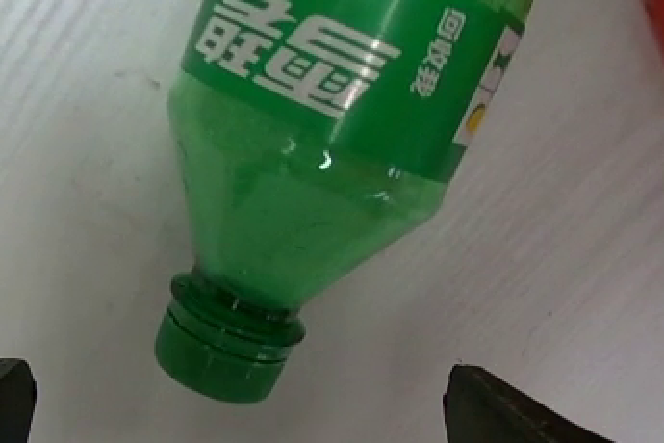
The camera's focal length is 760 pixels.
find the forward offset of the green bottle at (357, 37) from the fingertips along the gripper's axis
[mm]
30
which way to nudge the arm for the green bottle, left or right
right
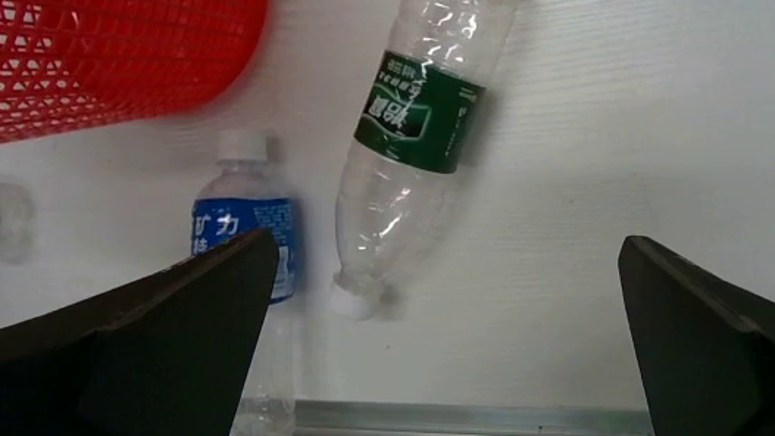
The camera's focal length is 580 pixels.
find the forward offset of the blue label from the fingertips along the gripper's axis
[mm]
128
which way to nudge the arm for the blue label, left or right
left
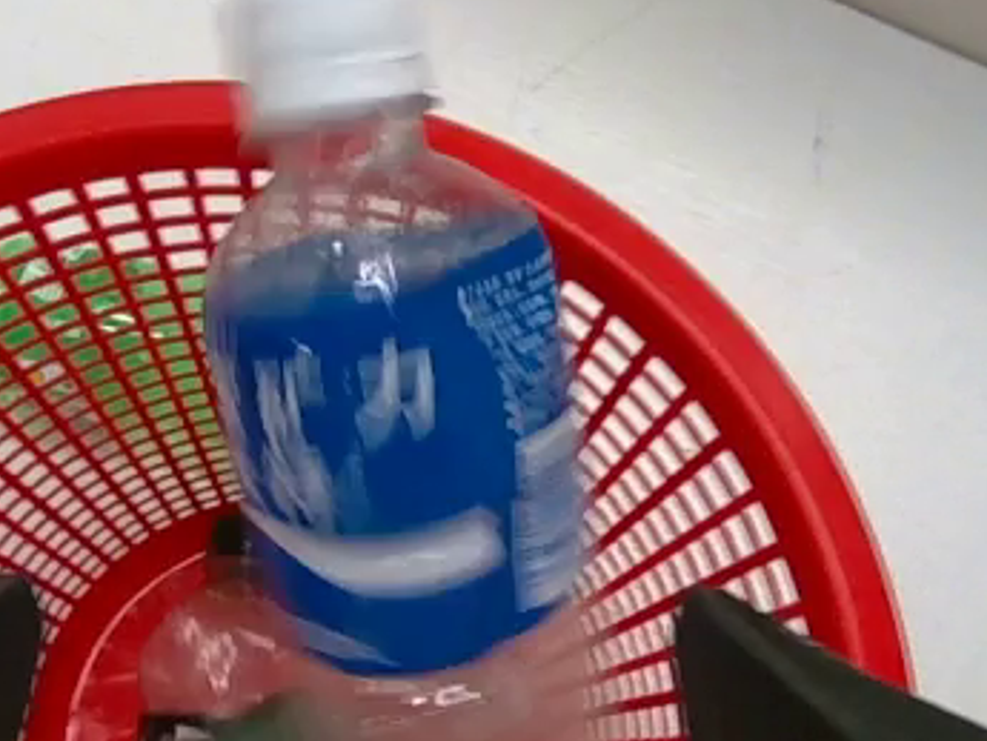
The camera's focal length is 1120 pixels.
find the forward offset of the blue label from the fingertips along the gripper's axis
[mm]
64
